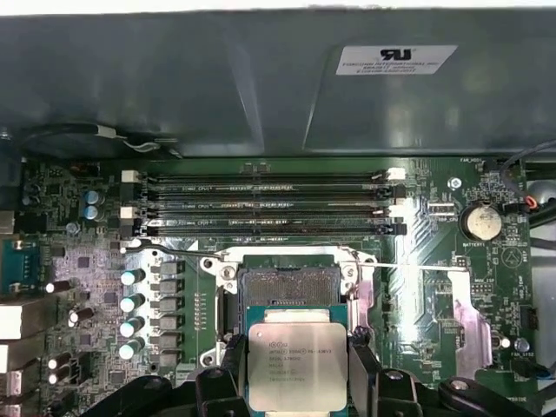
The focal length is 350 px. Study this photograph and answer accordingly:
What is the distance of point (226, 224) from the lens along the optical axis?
205 millimetres

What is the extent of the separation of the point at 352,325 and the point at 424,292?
0.158ft

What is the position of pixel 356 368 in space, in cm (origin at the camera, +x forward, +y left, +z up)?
(13.4, -3.1, -6.1)

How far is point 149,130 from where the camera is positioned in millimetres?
166

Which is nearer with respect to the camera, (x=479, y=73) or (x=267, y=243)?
(x=479, y=73)

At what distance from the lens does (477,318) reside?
0.143 m

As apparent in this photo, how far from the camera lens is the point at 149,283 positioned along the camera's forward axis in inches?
8.03

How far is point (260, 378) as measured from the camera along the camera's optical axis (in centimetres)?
15.0

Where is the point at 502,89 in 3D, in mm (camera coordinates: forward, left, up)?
(117, -77, 42)

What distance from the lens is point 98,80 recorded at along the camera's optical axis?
108 mm

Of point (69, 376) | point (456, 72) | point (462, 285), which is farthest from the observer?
point (69, 376)

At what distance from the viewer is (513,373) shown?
19.8 centimetres

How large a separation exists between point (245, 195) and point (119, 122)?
0.079 m

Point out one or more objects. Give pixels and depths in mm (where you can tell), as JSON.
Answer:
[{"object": "open socket", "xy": [286, 291], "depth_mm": 197}, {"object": "thin wire lever", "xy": [417, 267]}]

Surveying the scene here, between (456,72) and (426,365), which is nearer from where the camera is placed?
(456,72)

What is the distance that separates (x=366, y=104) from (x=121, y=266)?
16.4 cm

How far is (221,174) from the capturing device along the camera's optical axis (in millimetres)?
207

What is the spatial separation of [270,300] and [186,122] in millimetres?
106
